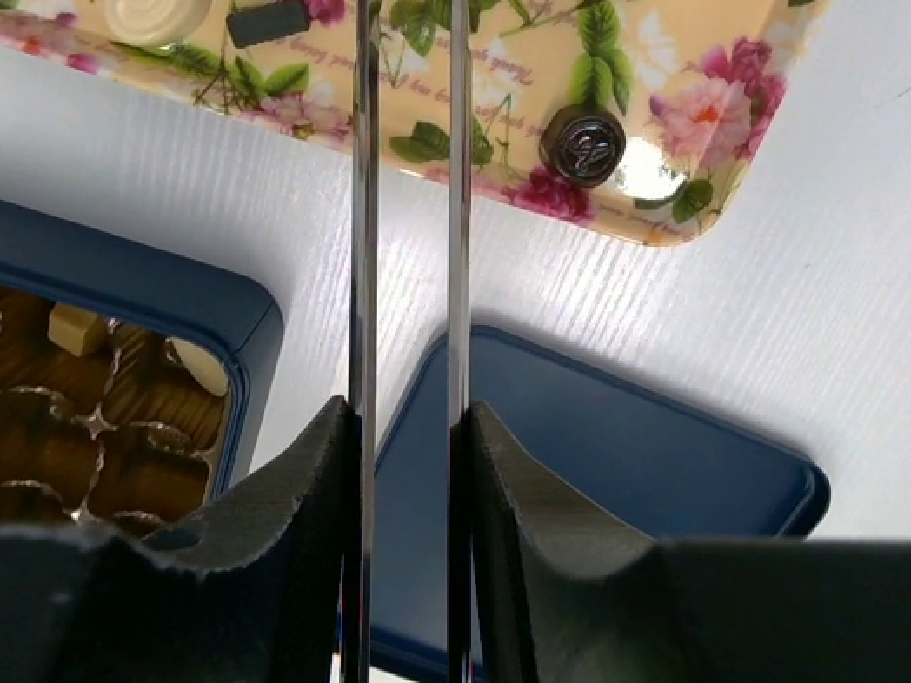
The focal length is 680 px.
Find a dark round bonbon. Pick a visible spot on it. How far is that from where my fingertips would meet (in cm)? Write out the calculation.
Where the fingertips would meet: pixel (408, 413), depth ≈ 14.9 cm
Dark round bonbon: pixel (581, 143), depth ≈ 22.7 cm
Forward = object depth - fingertip depth = 22.7 - 14.9 = 7.8 cm
Right of the fingertips ≈ 5.6 cm
Down from the fingertips ≈ -8.1 cm
Straight-line distance = √(forward² + right² + down²) = √(7.8² + 5.6² + (-8.1)²) = 12.6 cm
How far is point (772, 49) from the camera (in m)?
0.219
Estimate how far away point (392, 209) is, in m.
0.253
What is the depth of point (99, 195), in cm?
25.5
